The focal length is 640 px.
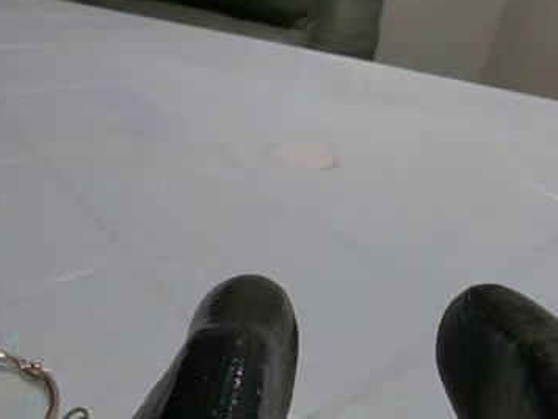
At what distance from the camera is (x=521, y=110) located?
73.7 centimetres

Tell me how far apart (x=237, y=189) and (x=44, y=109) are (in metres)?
0.15

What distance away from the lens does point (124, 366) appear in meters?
0.22

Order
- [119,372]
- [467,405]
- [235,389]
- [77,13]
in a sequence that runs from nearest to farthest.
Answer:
[235,389]
[467,405]
[119,372]
[77,13]

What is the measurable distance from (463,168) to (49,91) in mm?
313

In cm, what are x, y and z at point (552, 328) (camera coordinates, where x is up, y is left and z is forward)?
(-1.5, -3.5, 7.6)

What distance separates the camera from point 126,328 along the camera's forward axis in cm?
23.5

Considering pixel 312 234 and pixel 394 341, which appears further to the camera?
pixel 312 234

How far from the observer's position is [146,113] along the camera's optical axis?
0.47 m

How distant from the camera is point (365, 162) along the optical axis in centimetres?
46.1

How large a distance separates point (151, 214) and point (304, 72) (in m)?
0.40

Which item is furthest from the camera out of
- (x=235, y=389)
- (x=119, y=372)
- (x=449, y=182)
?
(x=449, y=182)

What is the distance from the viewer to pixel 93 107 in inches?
17.98

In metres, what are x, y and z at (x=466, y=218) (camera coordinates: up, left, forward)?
(-0.006, -0.121, 0.399)

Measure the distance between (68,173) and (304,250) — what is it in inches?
5.32

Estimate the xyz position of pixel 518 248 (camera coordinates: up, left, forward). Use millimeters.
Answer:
(-23, -145, 373)

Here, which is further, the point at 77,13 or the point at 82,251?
the point at 77,13

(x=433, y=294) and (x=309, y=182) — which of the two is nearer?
(x=433, y=294)

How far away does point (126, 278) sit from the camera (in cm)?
26.6

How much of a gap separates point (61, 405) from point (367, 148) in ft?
1.14

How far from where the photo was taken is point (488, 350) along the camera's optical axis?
0.271 ft

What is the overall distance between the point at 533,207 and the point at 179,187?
0.25 m

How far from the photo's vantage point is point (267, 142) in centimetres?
45.9
